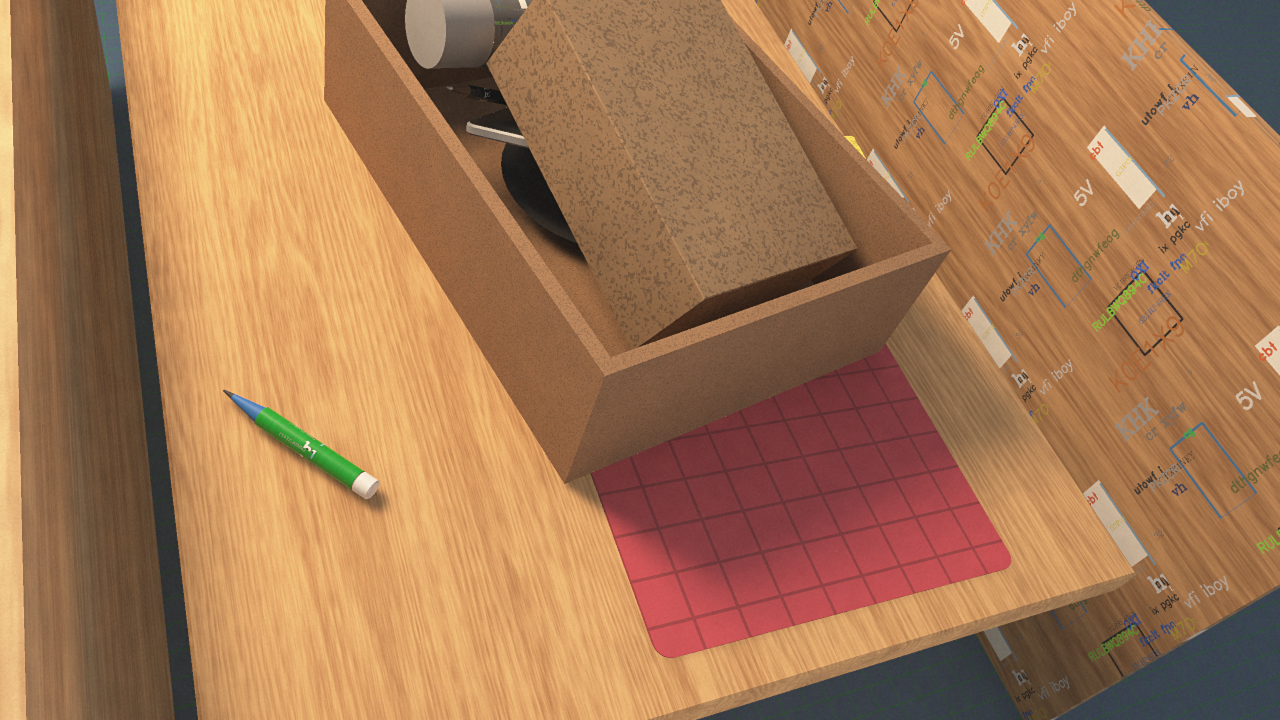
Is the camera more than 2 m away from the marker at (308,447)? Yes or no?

No.

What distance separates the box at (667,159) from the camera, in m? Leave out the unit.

0.667

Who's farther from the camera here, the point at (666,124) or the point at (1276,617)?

point at (1276,617)

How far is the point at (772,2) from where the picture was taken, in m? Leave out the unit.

1.666

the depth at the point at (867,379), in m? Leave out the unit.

0.784

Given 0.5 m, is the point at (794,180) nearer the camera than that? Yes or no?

No.

